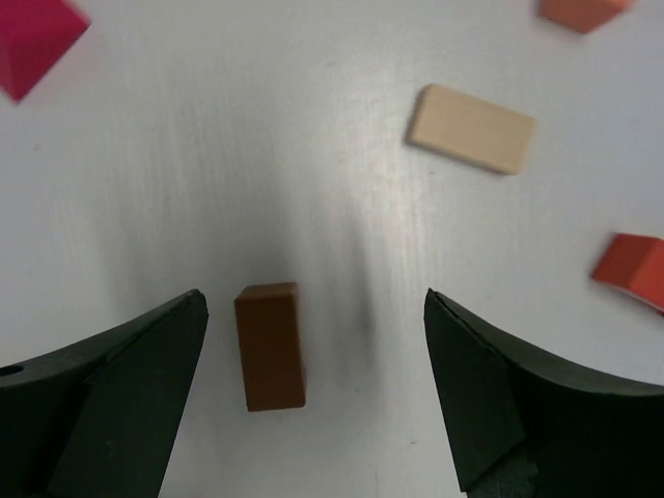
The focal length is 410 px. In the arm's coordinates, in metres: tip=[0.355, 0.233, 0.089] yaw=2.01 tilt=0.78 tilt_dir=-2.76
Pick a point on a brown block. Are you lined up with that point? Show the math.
Brown block: pixel (266, 308)
Where the gripper would land, going straight down: (313, 270)
Error right in the image ≈ -0.023 m
Error up in the image ≈ -0.014 m
Image right, in the arm's axes = (cos(yaw), sin(yaw)) = (cos(2.01), sin(2.01)) = (-0.425, 0.905)
Image up, in the arm's axes = (-sin(yaw), cos(yaw)) = (-0.905, -0.425)
Move = error right × image right + error up × image up = -0.023 × (-0.425, 0.905) + (-0.014) × (-0.905, -0.425) = (0.022, -0.015) m
Goal = tip + move = (0.355, 0.233) + (0.022, -0.015) = (0.377, 0.218) m
Distance to move = √(0.022² + (-0.015)²) = 0.027 m
Lined up (within 0.02 m)? 0.027 ≥ 0.02, so no
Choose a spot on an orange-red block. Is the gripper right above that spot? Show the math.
Orange-red block: pixel (630, 267)
Where the gripper would land, going straight down: (313, 270)
Error right in the image ≈ 0.164 m
Error up in the image ≈ 0.005 m
Image right, in the arm's axes = (cos(yaw), sin(yaw)) = (cos(2.01), sin(2.01)) = (-0.425, 0.905)
Image up, in the arm's axes = (-sin(yaw), cos(yaw)) = (-0.905, -0.425)
Move = error right × image right + error up × image up = 0.164 × (-0.425, 0.905) + 0.005 × (-0.905, -0.425) = (-0.074, 0.146) m
Goal = tip + move = (0.355, 0.233) + (-0.074, 0.146) = (0.281, 0.379) m
Distance to move = √((-0.074)² + 0.146²) = 0.164 m
Lined up (within 0.02 m)? 0.164 ≥ 0.02, so no
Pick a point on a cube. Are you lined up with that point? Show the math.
Cube: pixel (39, 30)
Where the gripper would land, going straight down: (313, 270)
Error right in the image ≈ -0.130 m
Error up in the image ≈ 0.119 m
Image right, in the arm's axes = (cos(yaw), sin(yaw)) = (cos(2.01), sin(2.01)) = (-0.425, 0.905)
Image up, in the arm's axes = (-sin(yaw), cos(yaw)) = (-0.905, -0.425)
Move = error right × image right + error up × image up = -0.130 × (-0.425, 0.905) + 0.119 × (-0.905, -0.425) = (-0.052, -0.168) m
Goal = tip + move = (0.355, 0.233) + (-0.052, -0.168) = (0.303, 0.065) m
Distance to move = √((-0.052)² + (-0.168)²) = 0.176 m
Lined up (within 0.02 m)? 0.176 ≥ 0.02, so no
